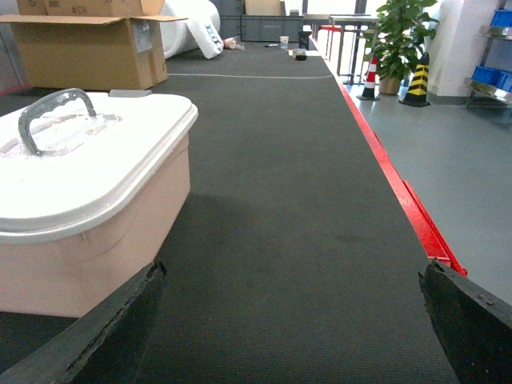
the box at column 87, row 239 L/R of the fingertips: left
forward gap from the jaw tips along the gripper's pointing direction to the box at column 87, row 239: 0.133 m
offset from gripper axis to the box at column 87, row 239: 0.154 m to the left and 0.091 m down
